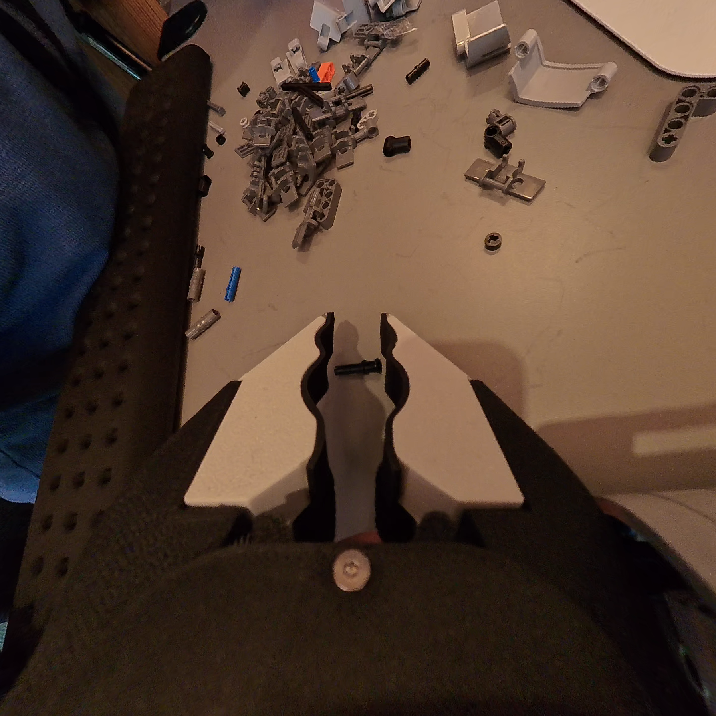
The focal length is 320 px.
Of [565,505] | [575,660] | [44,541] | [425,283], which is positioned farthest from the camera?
[44,541]

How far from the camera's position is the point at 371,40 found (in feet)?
0.74

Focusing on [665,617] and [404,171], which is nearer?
[665,617]

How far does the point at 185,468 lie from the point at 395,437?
0.153 ft

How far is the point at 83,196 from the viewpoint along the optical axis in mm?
225

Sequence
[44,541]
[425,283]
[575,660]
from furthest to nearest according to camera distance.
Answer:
[44,541]
[425,283]
[575,660]

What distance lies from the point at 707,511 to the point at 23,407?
0.35 m

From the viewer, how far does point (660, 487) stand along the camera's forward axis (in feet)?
0.36

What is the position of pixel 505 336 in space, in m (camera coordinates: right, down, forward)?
(0.065, -0.010, 0.142)

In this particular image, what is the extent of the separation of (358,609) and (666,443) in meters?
0.12

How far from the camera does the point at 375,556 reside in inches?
2.06

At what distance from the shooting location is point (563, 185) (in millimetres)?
149

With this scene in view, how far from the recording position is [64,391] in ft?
0.71

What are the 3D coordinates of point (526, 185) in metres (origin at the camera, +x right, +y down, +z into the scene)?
(0.081, -0.084, 0.153)

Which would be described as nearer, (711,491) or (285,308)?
(711,491)

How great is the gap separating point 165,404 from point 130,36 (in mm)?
667

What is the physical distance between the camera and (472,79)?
0.19 m

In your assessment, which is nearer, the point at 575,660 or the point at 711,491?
the point at 575,660

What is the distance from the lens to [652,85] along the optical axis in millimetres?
145

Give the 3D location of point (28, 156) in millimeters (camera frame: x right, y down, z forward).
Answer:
(-202, -124, 193)

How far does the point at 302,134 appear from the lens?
0.674 feet

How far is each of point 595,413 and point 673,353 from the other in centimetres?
3.4

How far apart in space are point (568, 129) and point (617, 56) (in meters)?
0.04
